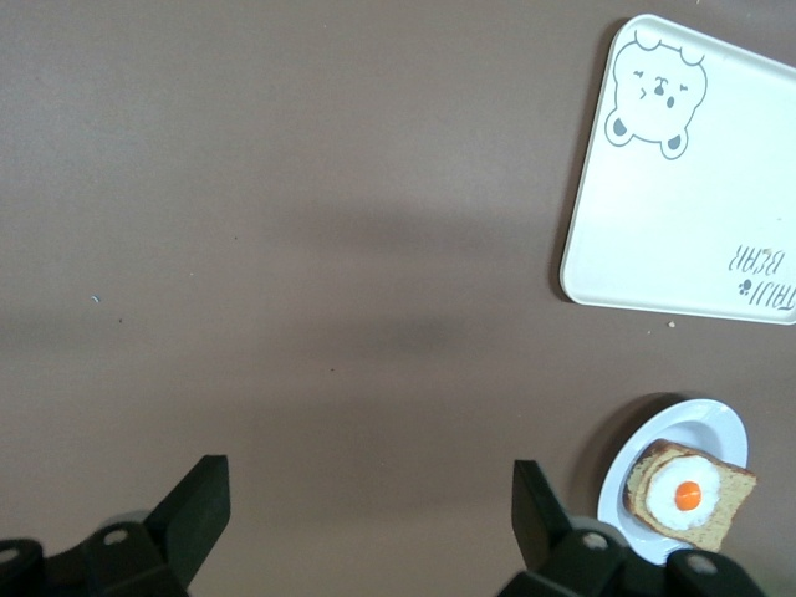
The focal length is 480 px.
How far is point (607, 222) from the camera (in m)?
0.47
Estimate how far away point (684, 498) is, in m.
0.55
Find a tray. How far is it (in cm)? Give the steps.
Position in the image: (684, 226)
Edges: (676, 312), (704, 35)
Size in the image = √((704 − 676)² + (312 − 35)²) = 278 px
Real size ≈ 27.5 cm
Distance from the camera = focal length × real size / size in the image = 480 × 27.5 / 278 = 47.5 cm
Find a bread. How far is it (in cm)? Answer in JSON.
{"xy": [739, 481], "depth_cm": 55.9}
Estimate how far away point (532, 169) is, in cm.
43.7
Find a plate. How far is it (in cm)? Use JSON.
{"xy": [703, 423], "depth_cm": 55.4}
